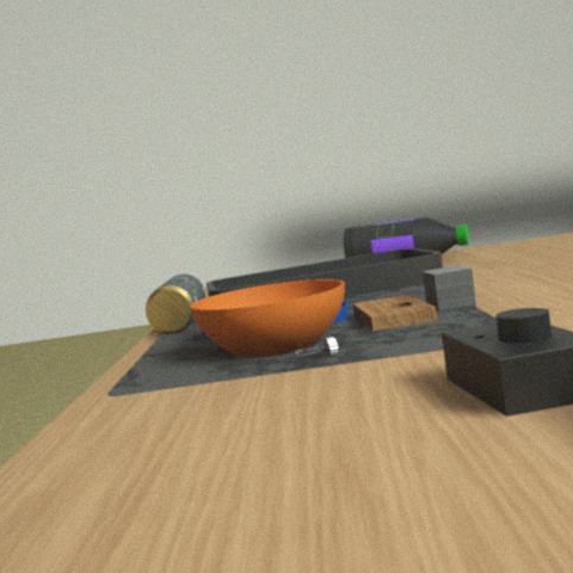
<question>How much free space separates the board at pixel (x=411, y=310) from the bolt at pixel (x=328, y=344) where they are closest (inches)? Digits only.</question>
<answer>3.1</answer>
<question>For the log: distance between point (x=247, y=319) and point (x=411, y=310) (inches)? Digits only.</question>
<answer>6.2</answer>
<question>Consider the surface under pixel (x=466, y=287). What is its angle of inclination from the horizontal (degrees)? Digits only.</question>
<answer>90</answer>
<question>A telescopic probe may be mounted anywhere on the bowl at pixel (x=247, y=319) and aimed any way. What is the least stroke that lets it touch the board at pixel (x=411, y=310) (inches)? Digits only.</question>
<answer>1.2</answer>
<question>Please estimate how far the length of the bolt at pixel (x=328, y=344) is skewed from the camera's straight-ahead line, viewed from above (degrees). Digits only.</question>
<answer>74</answer>
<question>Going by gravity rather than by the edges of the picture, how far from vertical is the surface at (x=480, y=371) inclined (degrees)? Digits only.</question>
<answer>0</answer>
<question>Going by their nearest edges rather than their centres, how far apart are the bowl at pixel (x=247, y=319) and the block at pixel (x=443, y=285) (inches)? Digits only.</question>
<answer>3.7</answer>
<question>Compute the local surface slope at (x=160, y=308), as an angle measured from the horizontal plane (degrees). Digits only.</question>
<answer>90</answer>
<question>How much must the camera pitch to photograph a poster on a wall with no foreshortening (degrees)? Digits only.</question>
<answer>7</answer>
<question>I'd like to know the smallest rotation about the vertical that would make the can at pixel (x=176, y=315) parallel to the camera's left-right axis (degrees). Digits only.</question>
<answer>89</answer>
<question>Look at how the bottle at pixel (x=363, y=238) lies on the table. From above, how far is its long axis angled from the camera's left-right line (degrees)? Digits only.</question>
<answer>22</answer>
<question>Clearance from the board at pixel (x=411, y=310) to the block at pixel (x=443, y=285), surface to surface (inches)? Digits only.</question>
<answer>0.4</answer>
